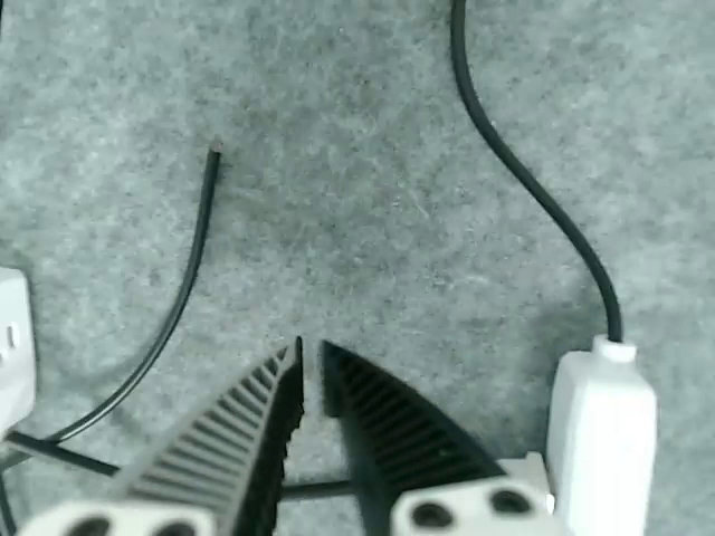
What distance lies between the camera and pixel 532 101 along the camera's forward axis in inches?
5.54

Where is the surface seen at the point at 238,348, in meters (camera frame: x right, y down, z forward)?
(-0.037, 0.026, 0.161)

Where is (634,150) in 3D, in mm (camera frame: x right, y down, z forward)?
(78, -33, 141)

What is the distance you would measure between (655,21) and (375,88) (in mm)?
76

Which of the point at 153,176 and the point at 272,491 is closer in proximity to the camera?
the point at 272,491

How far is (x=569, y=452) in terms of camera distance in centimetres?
13.9

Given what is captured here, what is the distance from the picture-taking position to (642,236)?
0.144m

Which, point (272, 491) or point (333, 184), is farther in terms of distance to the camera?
point (333, 184)

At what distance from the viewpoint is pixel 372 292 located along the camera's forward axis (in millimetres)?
154

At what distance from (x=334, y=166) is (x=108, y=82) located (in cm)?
7.1

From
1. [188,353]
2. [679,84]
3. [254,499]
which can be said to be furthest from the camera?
[188,353]

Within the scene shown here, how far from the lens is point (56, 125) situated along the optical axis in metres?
0.153

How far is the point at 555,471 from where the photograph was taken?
0.148m

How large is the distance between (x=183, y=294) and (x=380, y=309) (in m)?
0.061

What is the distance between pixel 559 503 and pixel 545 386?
0.032m

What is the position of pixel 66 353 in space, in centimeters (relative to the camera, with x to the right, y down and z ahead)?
(-9.4, 2.8, 16.6)

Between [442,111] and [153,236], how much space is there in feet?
0.311

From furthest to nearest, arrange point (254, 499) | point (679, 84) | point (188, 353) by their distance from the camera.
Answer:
point (188, 353) > point (679, 84) > point (254, 499)

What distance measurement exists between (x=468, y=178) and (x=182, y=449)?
0.103m

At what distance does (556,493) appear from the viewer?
0.479 ft

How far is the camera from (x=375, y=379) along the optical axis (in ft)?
0.364

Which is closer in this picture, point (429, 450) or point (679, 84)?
point (429, 450)

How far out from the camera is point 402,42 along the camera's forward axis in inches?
5.53
